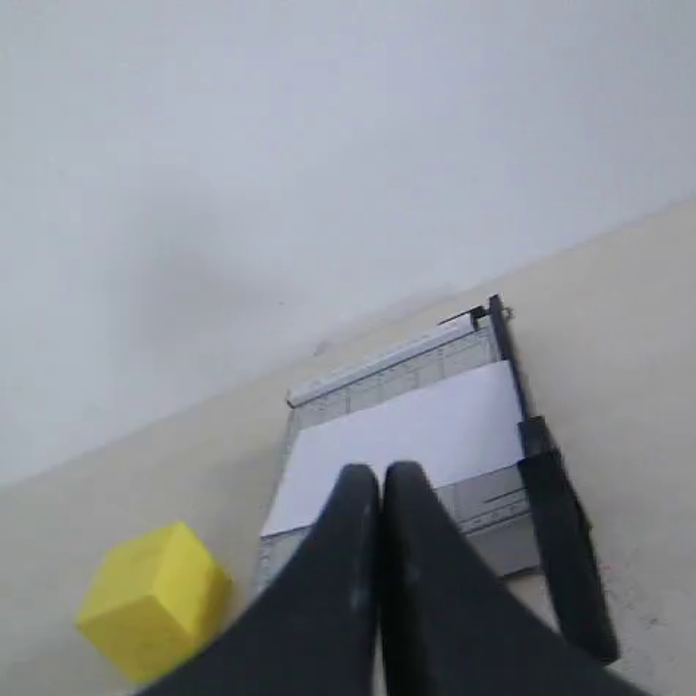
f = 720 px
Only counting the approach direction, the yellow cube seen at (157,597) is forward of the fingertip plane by 24cm.
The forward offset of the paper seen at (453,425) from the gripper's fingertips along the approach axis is 30cm.
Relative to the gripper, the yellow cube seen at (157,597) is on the left.
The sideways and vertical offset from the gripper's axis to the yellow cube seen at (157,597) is 13cm left and 23cm down.
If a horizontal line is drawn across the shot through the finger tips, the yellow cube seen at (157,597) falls below it.
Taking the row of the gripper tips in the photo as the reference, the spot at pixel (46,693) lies below it.
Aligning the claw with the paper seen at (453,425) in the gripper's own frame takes 5cm right and 15cm down.
